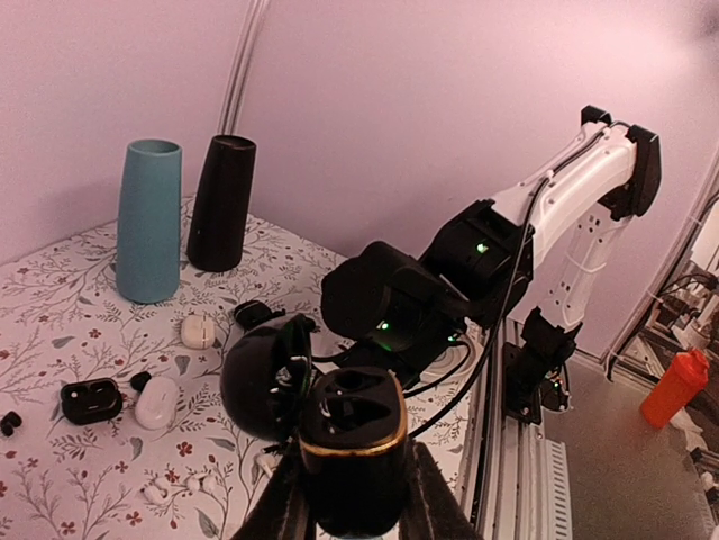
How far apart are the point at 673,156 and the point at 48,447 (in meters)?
1.02

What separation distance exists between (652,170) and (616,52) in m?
0.39

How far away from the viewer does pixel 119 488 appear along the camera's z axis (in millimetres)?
260

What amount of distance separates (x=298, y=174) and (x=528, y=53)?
546mm

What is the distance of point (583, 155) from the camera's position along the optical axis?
0.32 metres

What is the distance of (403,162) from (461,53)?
247mm

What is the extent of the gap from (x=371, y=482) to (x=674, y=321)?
1.50 metres

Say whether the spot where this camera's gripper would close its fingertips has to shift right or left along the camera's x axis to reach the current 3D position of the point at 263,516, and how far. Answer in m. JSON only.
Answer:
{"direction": "left", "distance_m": 0.017}

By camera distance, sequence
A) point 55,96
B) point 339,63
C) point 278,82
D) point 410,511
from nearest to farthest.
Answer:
point 410,511 → point 55,96 → point 339,63 → point 278,82

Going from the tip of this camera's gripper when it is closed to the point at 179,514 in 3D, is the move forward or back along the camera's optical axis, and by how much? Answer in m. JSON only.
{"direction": "forward", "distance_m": 0.171}

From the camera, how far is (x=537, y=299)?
75.3cm

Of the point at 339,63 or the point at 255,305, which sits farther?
the point at 339,63

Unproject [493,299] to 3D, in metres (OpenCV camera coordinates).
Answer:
(0.106, 0.027, 0.281)

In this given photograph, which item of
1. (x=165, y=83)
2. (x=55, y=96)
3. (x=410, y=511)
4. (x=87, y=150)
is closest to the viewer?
(x=410, y=511)

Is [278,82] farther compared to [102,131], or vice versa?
[278,82]

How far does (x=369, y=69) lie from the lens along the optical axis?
0.70 m

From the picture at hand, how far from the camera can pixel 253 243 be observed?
2.401ft

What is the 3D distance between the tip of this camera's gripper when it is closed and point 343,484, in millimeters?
30

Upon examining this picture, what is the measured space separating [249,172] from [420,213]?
1.184 ft

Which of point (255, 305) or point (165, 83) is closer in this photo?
point (255, 305)

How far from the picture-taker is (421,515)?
0.199 ft

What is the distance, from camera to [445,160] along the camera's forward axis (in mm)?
714

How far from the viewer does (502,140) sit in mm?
662

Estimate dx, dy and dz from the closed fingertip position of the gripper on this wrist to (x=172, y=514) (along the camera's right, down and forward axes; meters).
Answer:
(-0.162, 0.168, 0.168)

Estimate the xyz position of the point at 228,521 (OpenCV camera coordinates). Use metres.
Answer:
(-0.114, 0.230, 0.277)

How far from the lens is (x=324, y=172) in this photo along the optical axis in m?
0.81

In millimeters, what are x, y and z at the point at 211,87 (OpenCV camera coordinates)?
(-314, -385, 734)
